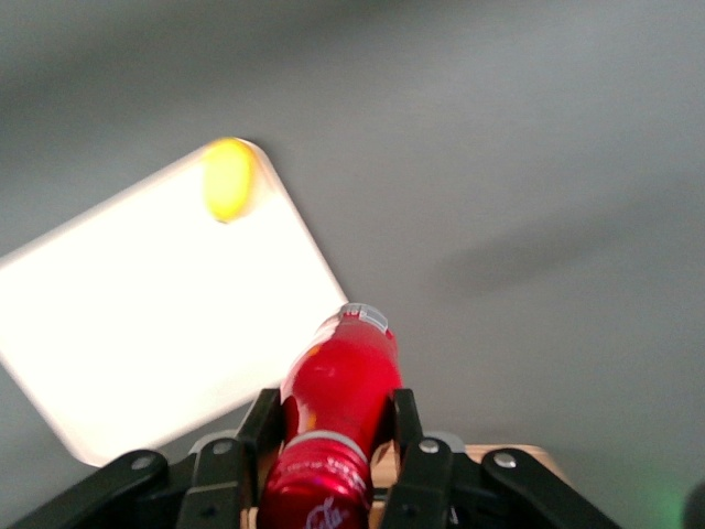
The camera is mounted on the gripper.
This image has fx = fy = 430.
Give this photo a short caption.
Gripper holding a red bottle near a white tray
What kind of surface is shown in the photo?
A plain grey surface
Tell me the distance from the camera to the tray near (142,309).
Measured from the camera, the tray near (142,309) is 47.7 centimetres away.
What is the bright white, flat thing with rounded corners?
It looks like a tray or board, washed out by bright light.
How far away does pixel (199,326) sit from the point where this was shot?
The distance between the camera and pixel (199,326) comes out to 48.2 centimetres.
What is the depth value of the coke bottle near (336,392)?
The coke bottle near (336,392) sits 13.4 centimetres from the camera.
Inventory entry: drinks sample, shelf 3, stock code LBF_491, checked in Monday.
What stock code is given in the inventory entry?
LBF_491
